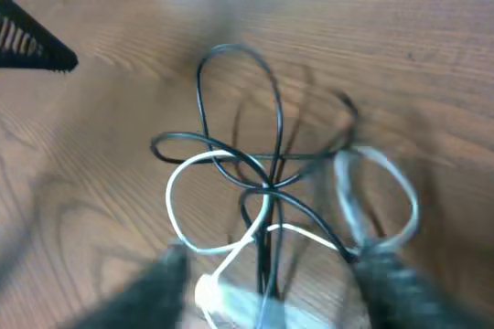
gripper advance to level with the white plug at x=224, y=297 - 0.097 m
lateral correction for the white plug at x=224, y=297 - left
